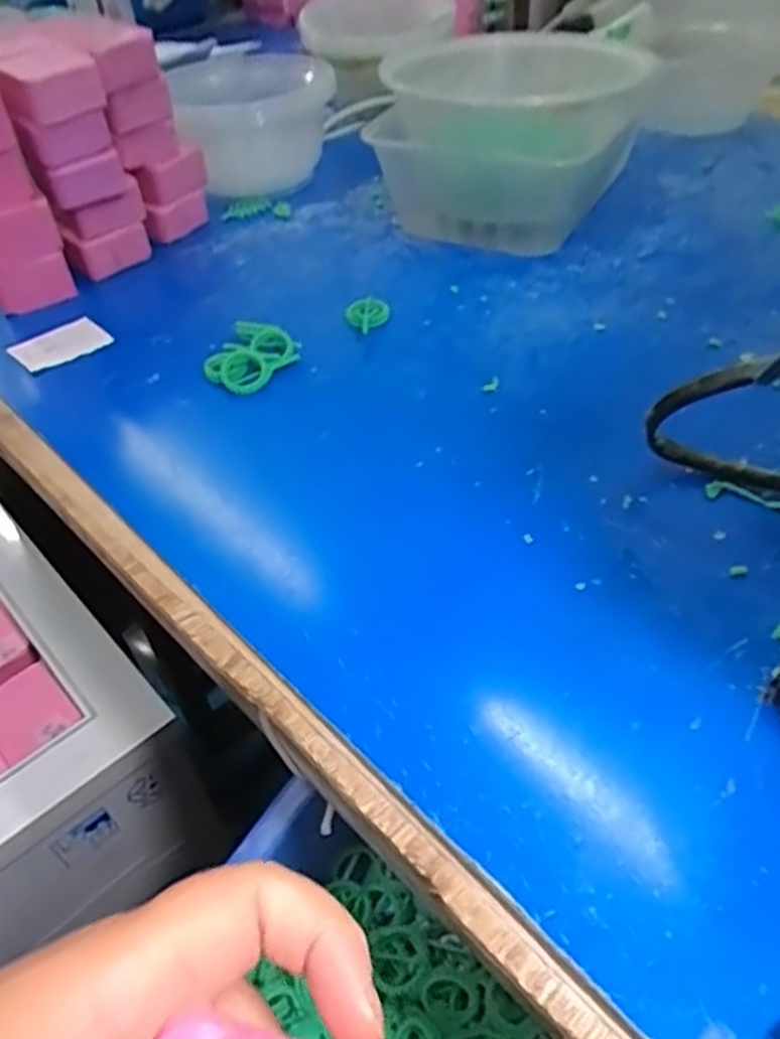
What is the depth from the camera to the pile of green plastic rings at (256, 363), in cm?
40.5
